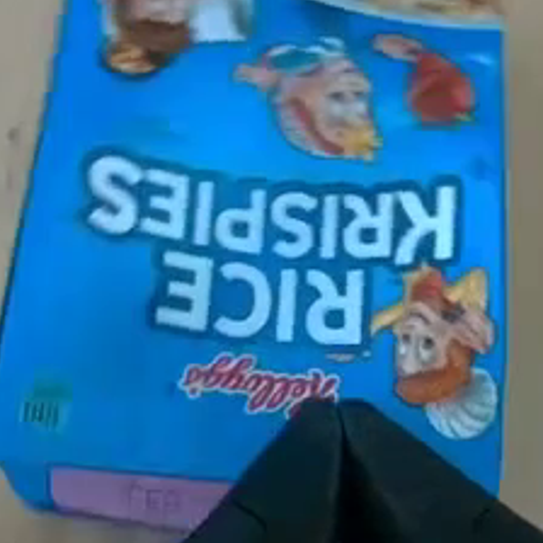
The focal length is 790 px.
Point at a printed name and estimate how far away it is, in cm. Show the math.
Location: (292, 379)
Endpoints: (185, 370), (310, 397)
Size in pixels = √((310 - 185)² + (397 - 370)²) = 128 px
Real size ≈ 1.8 cm
Distance from the camera = focal length · real size / size in pixels = 790 · 1.8 / 128 = 11.1 cm
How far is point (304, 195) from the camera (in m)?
0.118
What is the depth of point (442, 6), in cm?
12.8
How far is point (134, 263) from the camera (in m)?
0.115
